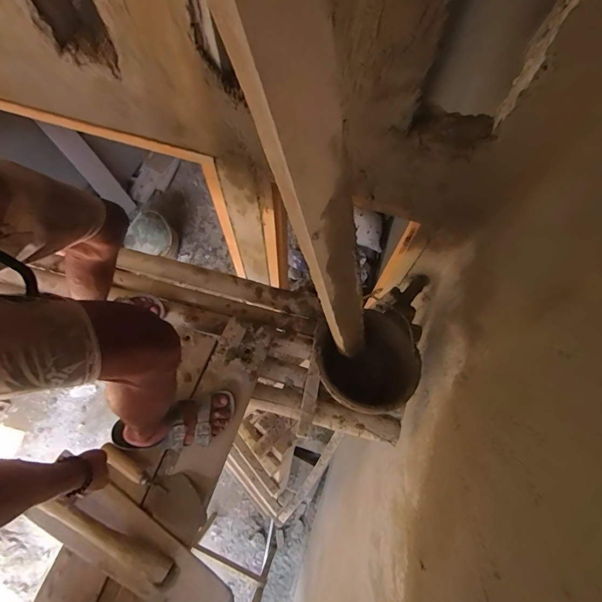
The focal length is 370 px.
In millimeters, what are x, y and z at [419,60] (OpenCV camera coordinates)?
(195, -394, 605)

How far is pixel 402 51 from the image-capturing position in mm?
601

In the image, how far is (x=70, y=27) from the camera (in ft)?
2.773

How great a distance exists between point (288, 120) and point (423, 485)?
82.7 centimetres

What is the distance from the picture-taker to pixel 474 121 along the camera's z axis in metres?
0.754

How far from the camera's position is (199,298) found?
3.595ft

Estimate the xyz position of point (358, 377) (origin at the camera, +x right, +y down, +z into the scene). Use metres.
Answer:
(0.154, 0.206, 0.989)

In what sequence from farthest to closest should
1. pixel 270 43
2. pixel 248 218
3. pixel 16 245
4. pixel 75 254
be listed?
pixel 248 218
pixel 75 254
pixel 16 245
pixel 270 43

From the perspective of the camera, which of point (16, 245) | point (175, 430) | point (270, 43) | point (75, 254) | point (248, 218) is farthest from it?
point (248, 218)

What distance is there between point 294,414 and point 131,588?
484 millimetres

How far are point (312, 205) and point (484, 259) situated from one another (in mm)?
747

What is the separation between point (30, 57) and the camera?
0.877m

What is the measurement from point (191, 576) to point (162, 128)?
1033 mm

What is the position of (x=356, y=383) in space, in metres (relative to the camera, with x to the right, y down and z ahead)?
(0.148, 0.220, 0.979)

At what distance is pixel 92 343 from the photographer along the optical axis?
0.429 metres

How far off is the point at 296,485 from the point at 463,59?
260.3 cm

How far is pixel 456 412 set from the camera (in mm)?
762

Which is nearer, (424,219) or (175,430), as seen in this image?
(175,430)

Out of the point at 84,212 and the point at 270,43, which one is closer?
the point at 270,43

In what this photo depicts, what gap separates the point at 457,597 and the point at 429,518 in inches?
7.09

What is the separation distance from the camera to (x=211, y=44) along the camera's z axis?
0.702 m

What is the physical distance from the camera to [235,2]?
183mm

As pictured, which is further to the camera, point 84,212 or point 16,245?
point 84,212
